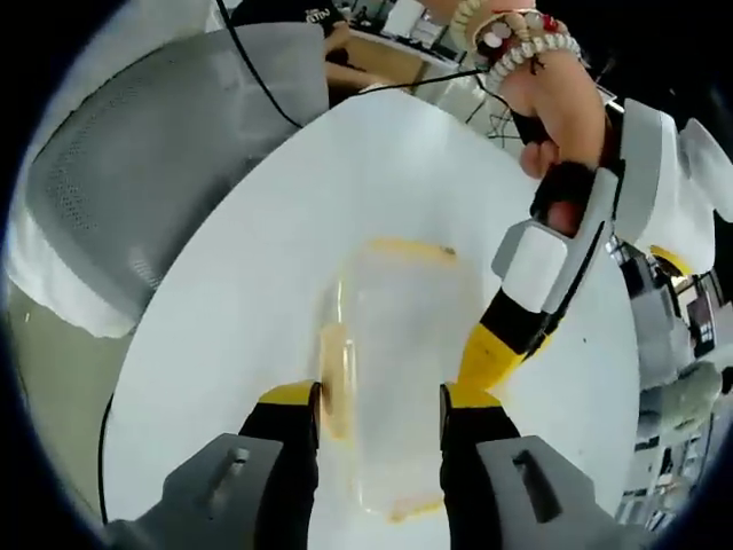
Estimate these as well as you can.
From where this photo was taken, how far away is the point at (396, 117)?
16.1 inches or so.

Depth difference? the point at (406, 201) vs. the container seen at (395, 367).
Around 3.7 inches deeper.

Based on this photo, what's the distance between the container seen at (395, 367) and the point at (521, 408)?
They're about 6.8 inches apart.

